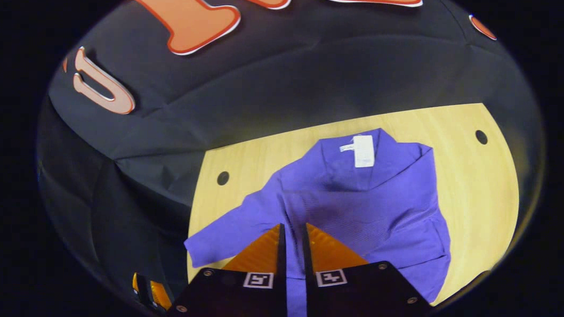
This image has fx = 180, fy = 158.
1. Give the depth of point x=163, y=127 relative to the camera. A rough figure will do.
That's 0.39 m.
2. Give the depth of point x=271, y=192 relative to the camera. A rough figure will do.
That's 0.45 m.
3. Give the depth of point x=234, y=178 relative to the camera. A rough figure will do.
That's 0.54 m.
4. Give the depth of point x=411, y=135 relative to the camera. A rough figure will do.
That's 0.37 m.
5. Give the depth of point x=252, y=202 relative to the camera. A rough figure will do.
That's 0.46 m.
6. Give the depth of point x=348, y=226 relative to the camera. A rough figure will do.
That's 0.31 m.
